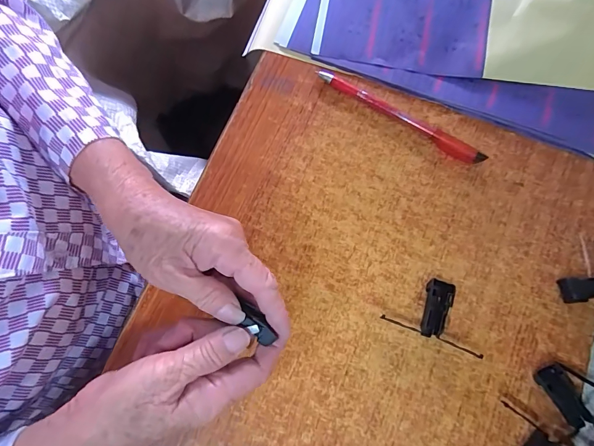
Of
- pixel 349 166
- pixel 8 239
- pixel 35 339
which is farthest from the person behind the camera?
pixel 349 166

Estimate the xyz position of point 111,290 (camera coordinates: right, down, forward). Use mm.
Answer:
(-174, 63, 331)

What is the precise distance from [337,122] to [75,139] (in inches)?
8.86

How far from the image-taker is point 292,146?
1.136ft

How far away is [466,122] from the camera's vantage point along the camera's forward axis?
0.356 metres

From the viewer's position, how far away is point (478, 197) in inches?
13.43

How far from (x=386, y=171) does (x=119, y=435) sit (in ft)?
0.950

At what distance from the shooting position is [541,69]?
1.137 feet

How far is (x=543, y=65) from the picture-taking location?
1.131ft

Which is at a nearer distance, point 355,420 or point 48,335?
point 48,335

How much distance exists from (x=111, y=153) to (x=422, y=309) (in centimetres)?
27.9

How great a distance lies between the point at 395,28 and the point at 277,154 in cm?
17.5

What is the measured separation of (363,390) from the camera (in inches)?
11.98

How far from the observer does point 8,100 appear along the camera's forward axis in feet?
0.791

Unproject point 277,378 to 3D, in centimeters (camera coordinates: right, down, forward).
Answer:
(-1.6, 13.1, 30.3)

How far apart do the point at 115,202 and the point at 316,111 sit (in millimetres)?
210

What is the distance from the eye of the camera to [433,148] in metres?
0.349

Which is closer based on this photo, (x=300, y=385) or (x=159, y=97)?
(x=300, y=385)

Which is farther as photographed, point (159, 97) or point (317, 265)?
point (159, 97)

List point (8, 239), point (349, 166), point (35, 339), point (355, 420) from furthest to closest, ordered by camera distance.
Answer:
point (349, 166) → point (355, 420) → point (35, 339) → point (8, 239)

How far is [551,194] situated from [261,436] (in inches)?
13.26

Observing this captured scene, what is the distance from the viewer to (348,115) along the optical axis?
35.3 centimetres

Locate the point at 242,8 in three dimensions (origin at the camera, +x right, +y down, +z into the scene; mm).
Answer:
(-88, -347, 578)
